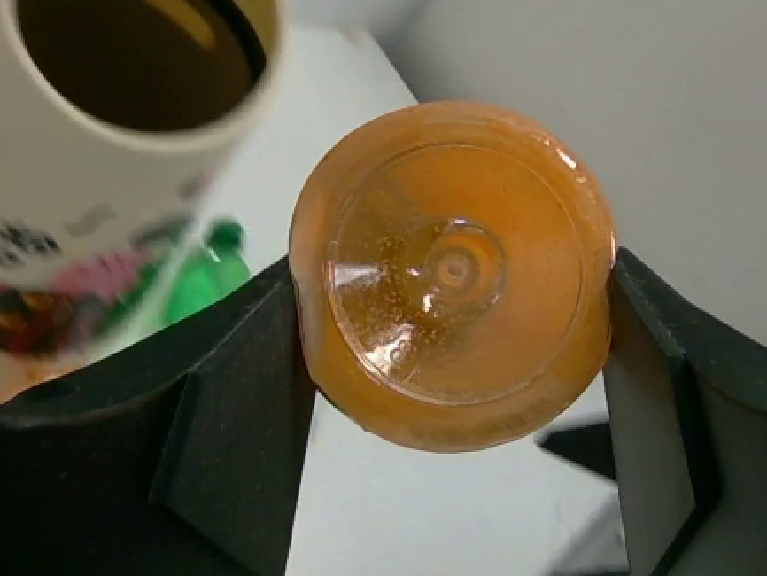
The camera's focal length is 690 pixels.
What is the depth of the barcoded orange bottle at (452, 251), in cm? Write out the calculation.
Actual size ≈ 6.5 cm
Edges: (429, 103), (482, 446)
Size in pixels = √((482 − 429)² + (446 − 103)²) = 347 px
Distance from the camera = focal length × actual size ÷ size in pixels = 690 × 6.5 ÷ 347 = 12.9 cm
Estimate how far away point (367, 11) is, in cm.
100.8
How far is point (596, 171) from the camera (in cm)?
90.7
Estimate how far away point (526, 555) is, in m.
0.625
